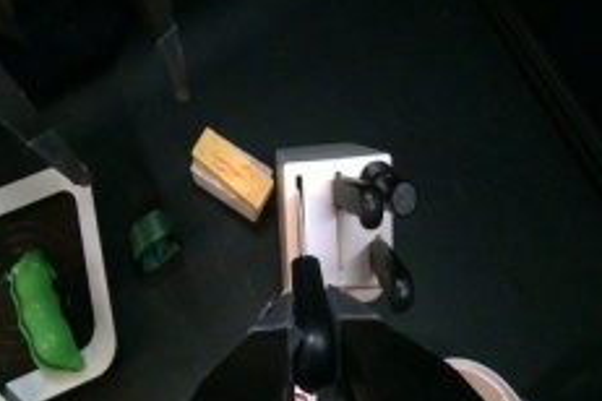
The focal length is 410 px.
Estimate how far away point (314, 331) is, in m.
0.121
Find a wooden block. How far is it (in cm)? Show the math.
Position in the image: (235, 173)
Opposite edges: (193, 150), (267, 199)
Apparent size = √((267 − 193)² + (199 − 150)²) = 89 px
Actual size ≈ 7.6 cm
Depth = focal length × actual size / apparent size = 410 × 7.6 / 89 = 35.0 cm
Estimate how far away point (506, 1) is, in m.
0.449
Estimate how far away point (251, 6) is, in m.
0.461
